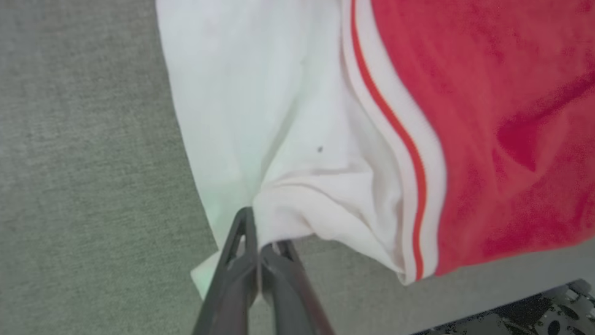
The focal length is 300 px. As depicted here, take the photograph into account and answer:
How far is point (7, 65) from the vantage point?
3.97 inches

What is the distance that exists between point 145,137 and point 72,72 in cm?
3.8

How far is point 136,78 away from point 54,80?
0.104 ft

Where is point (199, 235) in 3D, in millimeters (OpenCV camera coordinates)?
(-43, 29, 126)

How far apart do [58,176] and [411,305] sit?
0.177 m

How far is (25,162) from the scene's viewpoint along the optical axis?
0.105 meters

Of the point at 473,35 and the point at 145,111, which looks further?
the point at 473,35

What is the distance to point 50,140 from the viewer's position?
0.107 metres

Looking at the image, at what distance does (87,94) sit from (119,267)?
0.073 meters

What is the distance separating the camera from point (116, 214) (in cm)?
11.6

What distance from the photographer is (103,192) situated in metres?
0.114

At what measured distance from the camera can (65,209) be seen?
11.0 centimetres

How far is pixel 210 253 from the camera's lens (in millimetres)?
128

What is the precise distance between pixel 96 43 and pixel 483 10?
17.6cm

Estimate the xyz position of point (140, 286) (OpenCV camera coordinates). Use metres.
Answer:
(-0.068, 0.052, 0.122)

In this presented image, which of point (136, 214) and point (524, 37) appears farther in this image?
point (524, 37)

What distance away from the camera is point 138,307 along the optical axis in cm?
12.3

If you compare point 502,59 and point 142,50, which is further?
point 502,59

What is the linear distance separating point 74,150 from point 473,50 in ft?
0.602

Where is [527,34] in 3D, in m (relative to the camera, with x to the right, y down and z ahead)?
(0.115, -0.067, 0.161)

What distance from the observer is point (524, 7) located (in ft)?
0.520
